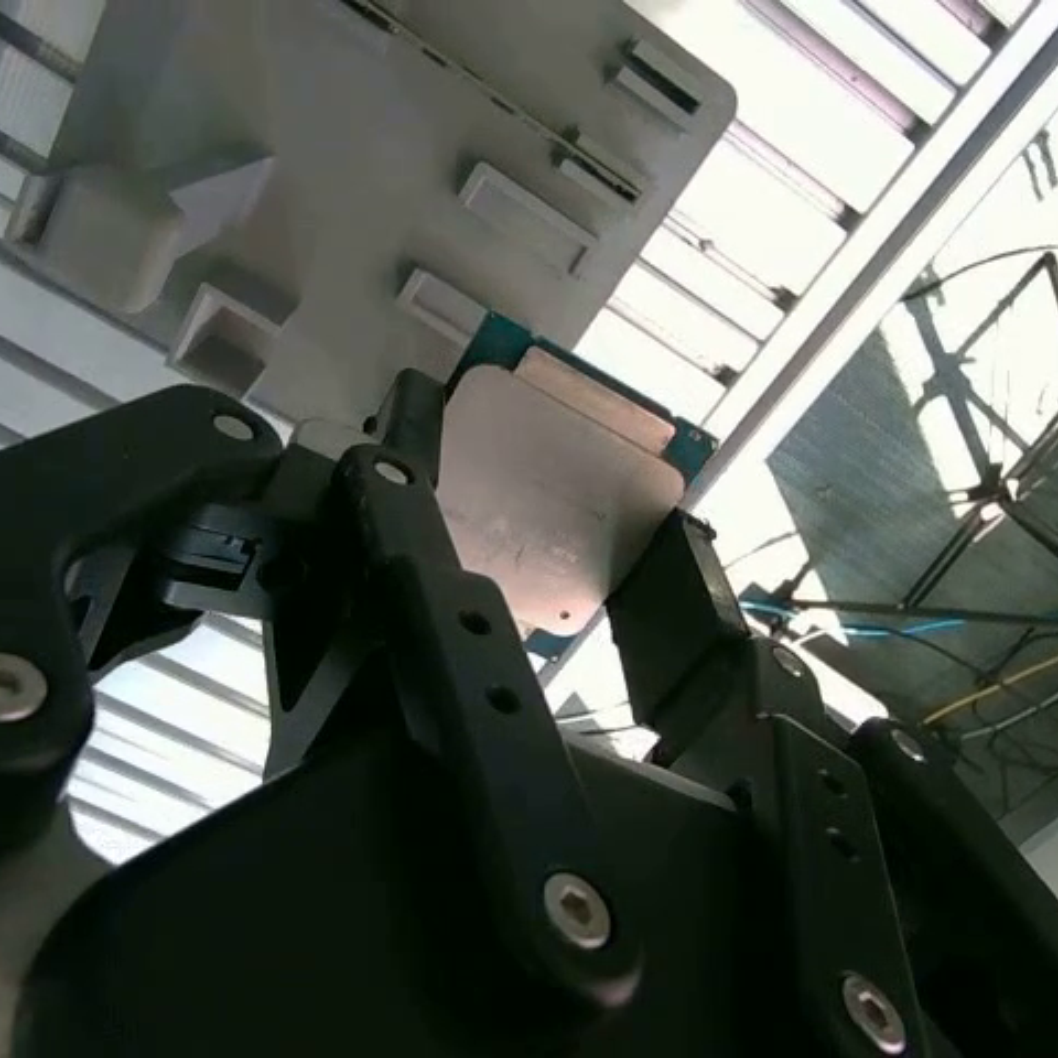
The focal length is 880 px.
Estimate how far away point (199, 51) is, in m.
0.323
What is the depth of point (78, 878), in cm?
6.1
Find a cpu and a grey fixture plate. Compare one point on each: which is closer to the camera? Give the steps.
Cpu: at (560, 497), depth ≈ 14.5 cm
Grey fixture plate: at (338, 157), depth ≈ 33.9 cm
Comparison: 14.5 < 33.9
Answer: cpu
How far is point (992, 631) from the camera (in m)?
1.431
